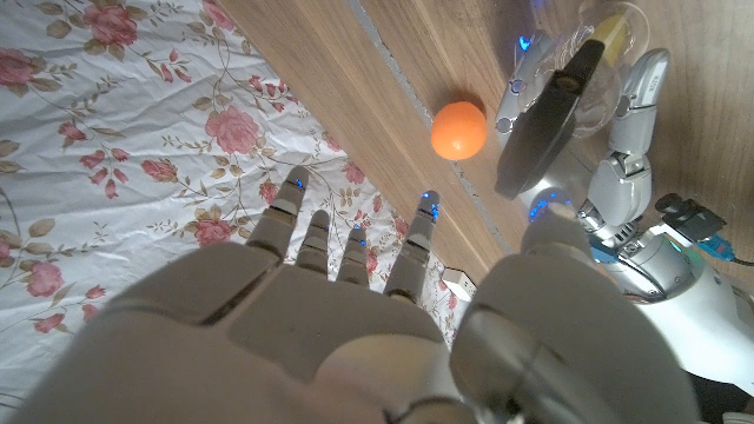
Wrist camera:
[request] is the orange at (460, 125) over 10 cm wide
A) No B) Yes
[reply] A)
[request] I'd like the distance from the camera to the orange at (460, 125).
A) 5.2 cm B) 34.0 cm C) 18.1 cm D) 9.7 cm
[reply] B)
